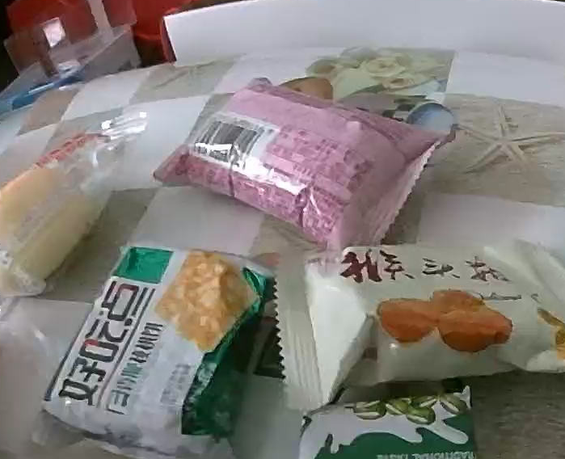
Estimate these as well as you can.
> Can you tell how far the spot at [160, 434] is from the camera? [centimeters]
Roughly 11.8 centimeters from the viewpoint.
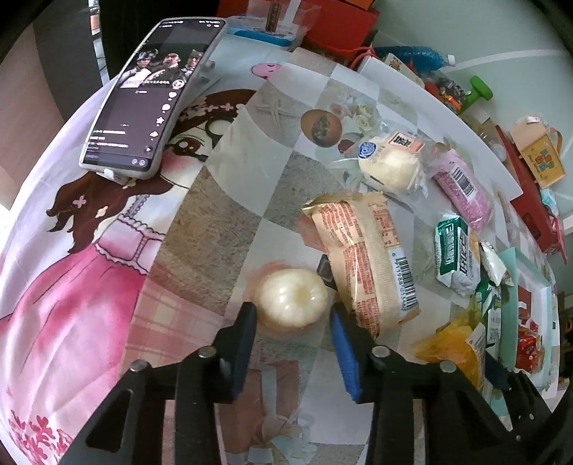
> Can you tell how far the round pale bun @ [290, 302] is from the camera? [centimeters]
Roughly 11.6 centimeters from the viewpoint.
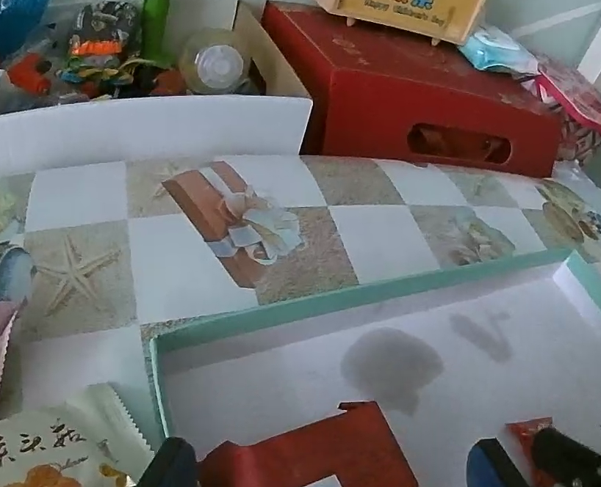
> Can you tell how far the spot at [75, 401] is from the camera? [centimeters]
Roughly 16.4 centimeters from the viewpoint.
